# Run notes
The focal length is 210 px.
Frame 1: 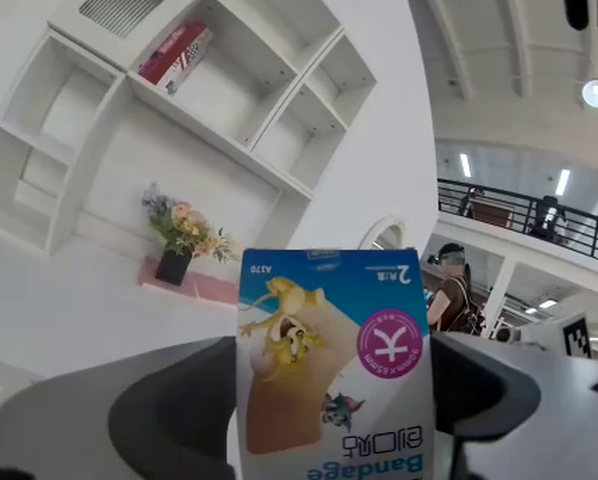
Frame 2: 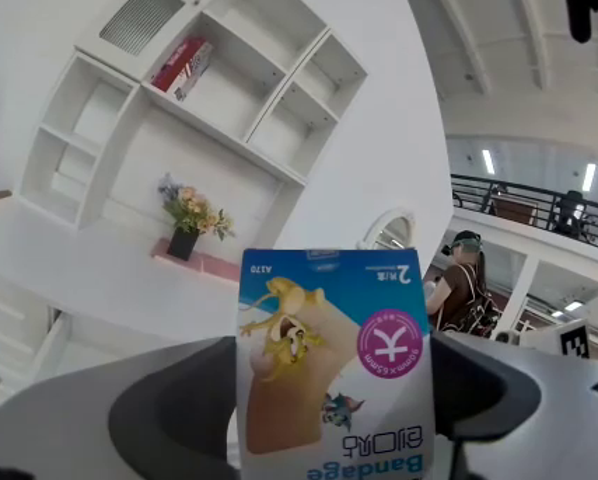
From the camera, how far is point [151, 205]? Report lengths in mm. 838 millimetres
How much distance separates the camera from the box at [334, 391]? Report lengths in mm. 77 millimetres
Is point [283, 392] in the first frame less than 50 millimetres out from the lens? no
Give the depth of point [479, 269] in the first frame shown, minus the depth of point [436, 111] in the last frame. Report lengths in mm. 2416 millimetres
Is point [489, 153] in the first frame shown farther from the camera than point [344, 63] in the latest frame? yes
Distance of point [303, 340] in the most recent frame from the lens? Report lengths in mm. 88 millimetres
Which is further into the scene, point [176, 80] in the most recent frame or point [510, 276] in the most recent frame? point [510, 276] in the most recent frame
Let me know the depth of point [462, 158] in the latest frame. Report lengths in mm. 4296 millimetres
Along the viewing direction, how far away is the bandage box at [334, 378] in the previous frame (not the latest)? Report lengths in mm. 82 millimetres
